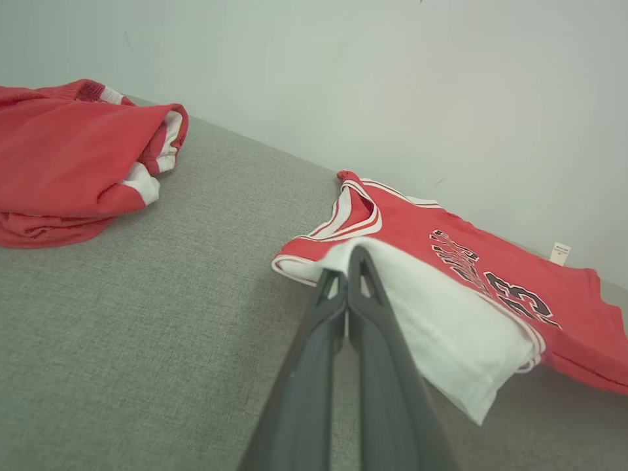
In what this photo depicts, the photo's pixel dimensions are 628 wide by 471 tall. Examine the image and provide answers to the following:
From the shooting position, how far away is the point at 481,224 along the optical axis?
25.49 inches

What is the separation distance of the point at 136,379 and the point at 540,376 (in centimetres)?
30.8

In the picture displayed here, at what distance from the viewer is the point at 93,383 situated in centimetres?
16.2

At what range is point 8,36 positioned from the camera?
1.770ft

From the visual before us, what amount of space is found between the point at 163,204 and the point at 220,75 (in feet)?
1.208

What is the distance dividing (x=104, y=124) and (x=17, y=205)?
91mm

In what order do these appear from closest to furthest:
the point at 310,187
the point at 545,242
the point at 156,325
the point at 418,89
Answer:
the point at 156,325 → the point at 310,187 → the point at 418,89 → the point at 545,242

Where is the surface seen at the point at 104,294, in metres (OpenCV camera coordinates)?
(-0.125, 0.036, 0.197)

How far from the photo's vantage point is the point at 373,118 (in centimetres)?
56.0

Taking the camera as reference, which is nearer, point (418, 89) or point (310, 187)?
point (310, 187)

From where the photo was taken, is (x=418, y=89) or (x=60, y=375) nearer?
(x=60, y=375)

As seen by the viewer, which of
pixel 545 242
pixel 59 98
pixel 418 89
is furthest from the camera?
pixel 545 242

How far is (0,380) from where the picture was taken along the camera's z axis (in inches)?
5.96

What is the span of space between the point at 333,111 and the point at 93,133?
39.9cm

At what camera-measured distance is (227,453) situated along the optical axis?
0.511ft

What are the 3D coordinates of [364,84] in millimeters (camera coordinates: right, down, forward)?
(87, -255, 532)

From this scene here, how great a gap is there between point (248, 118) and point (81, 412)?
51.7cm

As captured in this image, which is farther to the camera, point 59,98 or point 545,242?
point 545,242

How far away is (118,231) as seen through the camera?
23.5 cm

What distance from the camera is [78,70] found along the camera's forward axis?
1.839 ft

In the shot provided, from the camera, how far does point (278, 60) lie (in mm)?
525

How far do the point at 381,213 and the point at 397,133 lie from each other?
10.80 inches

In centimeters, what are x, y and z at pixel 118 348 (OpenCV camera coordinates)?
(-10.7, 6.2, 17.7)
